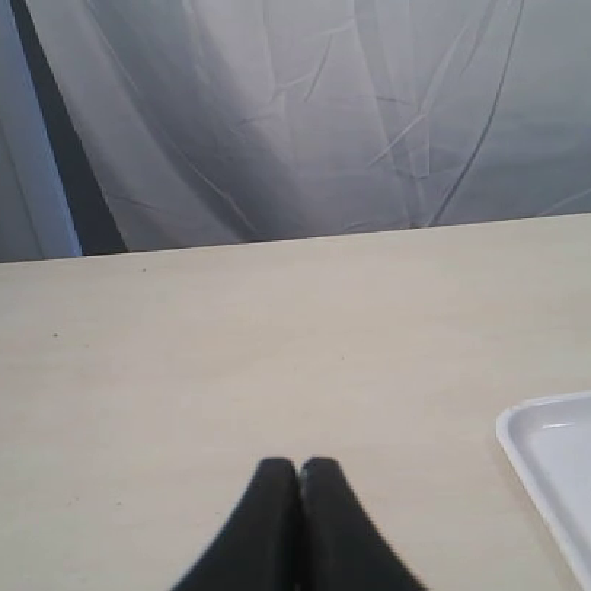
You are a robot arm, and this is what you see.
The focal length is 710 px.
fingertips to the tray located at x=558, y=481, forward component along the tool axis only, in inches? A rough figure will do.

Estimated 9 in.

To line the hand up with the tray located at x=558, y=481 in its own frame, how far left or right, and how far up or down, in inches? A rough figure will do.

Go 5 in right and 5 in down.

